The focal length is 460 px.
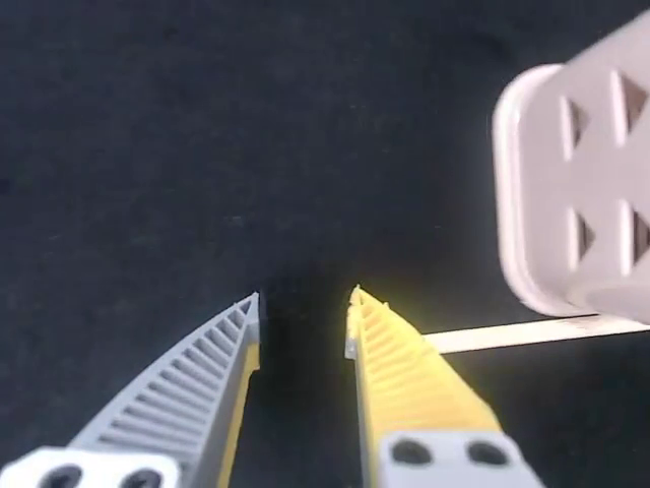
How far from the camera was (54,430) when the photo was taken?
0.118 m

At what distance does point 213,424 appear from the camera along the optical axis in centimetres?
8.3

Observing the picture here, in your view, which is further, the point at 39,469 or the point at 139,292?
the point at 139,292

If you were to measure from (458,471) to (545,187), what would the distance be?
8.3cm

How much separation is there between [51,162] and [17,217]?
1.6cm

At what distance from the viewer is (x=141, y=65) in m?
0.125

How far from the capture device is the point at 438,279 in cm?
13.1

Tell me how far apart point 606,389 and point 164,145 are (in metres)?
0.145

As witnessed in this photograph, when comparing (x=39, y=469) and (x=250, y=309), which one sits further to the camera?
(x=250, y=309)

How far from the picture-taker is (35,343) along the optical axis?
0.117m

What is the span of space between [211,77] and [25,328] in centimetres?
8.1

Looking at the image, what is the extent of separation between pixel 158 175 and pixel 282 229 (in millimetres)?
35

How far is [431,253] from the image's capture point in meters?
0.131

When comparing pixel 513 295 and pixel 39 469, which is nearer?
pixel 39 469

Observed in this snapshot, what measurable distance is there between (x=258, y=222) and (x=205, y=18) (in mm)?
58

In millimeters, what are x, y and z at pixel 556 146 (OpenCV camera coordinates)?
(62, -23, 120)

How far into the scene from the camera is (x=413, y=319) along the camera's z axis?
0.131m

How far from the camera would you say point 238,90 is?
12.6 cm

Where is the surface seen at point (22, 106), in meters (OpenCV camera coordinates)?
(-0.076, -0.034, 0.121)

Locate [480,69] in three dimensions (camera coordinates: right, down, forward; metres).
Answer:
(0.048, -0.048, 0.134)

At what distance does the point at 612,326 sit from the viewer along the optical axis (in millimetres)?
137
